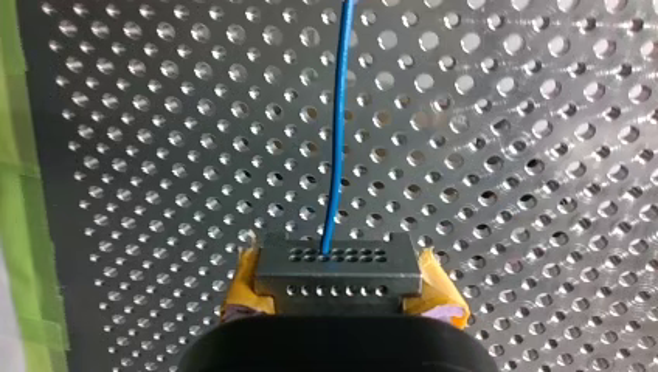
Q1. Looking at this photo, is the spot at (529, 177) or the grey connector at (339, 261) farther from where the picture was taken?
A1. the spot at (529, 177)

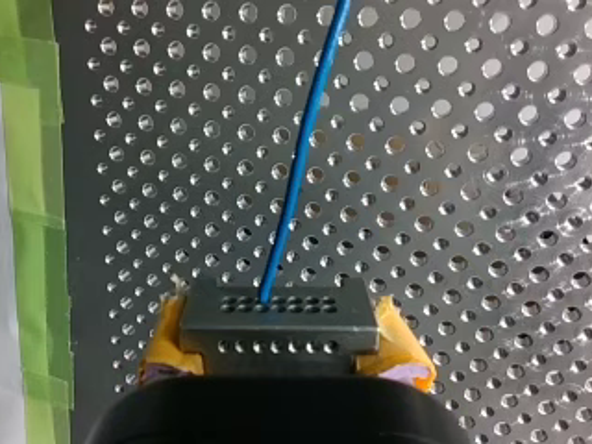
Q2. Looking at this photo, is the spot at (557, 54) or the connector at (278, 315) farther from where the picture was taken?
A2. the spot at (557, 54)

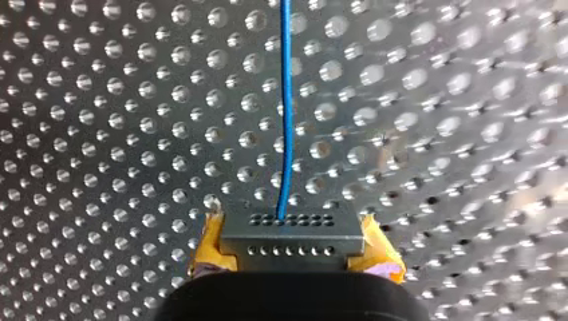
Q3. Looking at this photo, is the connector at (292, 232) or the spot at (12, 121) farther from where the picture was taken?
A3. the spot at (12, 121)

